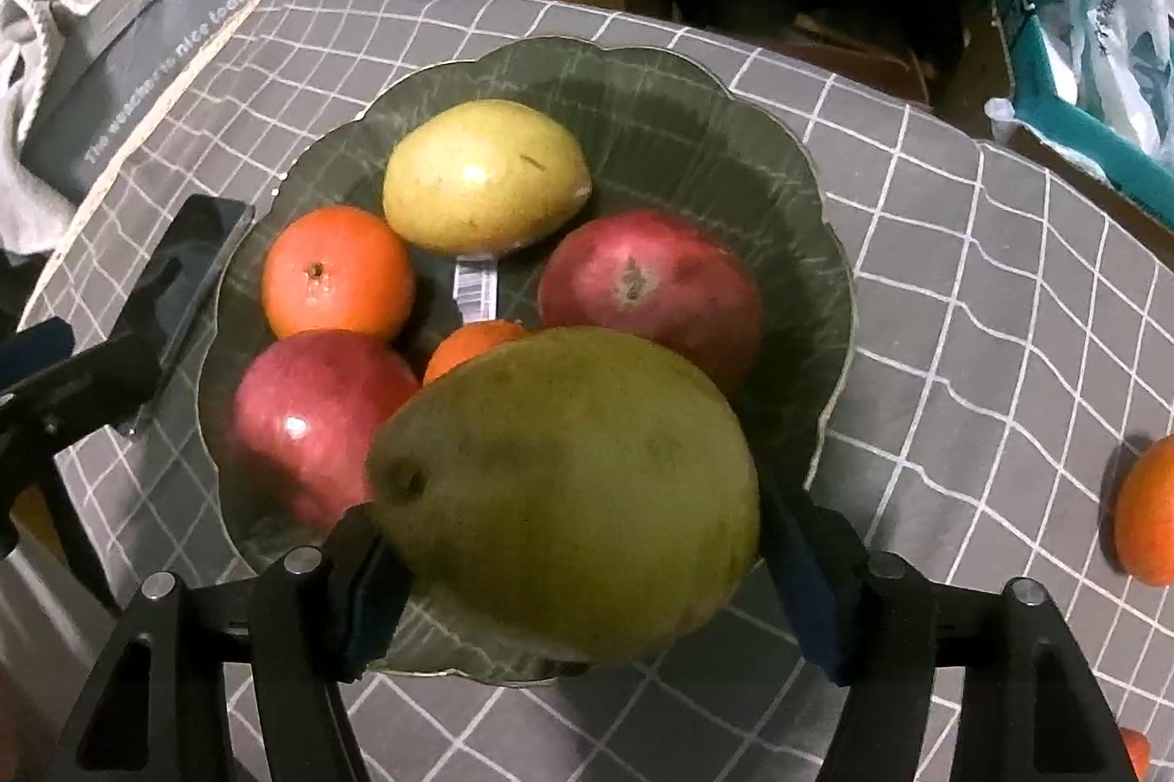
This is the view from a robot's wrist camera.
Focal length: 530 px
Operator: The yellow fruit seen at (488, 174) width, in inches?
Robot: Around 3.1 in across.
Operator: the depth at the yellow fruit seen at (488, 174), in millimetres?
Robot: 179 mm from the camera.
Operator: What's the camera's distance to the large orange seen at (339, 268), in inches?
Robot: 7.1 in or so.
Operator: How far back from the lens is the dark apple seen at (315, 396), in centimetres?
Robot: Roughly 13.9 cm.
